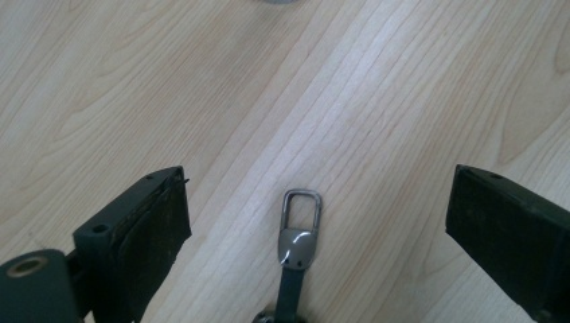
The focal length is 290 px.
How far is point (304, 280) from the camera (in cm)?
15.9
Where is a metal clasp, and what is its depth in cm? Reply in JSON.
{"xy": [297, 238], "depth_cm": 15.4}
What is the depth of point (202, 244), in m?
0.171
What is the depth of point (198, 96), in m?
0.180
